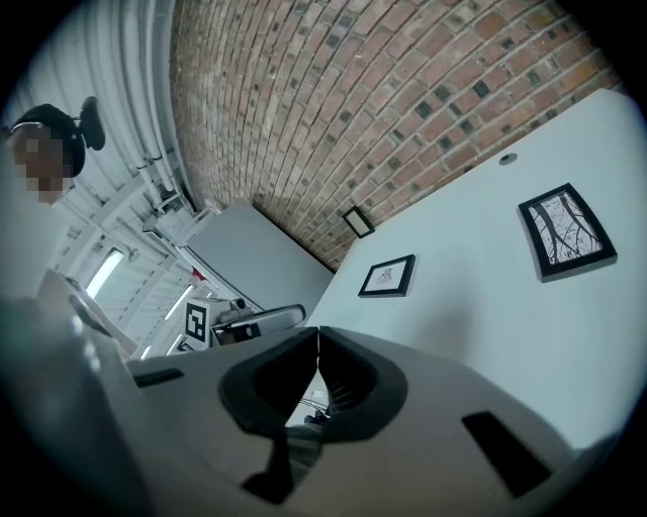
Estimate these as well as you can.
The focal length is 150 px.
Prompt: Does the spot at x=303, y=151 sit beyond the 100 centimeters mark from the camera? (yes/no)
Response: No

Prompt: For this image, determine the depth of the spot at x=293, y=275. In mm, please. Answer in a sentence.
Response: Relative to the camera, the spot at x=293, y=275 sits at a depth of 1022 millimeters.

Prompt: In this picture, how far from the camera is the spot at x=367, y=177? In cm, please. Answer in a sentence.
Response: The range from the camera to the spot at x=367, y=177 is 56.2 centimeters.

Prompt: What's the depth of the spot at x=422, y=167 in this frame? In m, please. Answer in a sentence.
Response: Along the camera's viewing axis, the spot at x=422, y=167 is 0.425 meters out.

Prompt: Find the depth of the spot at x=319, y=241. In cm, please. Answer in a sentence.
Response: The z-distance from the camera to the spot at x=319, y=241 is 106.5 centimeters.

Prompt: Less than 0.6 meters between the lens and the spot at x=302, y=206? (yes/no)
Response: No

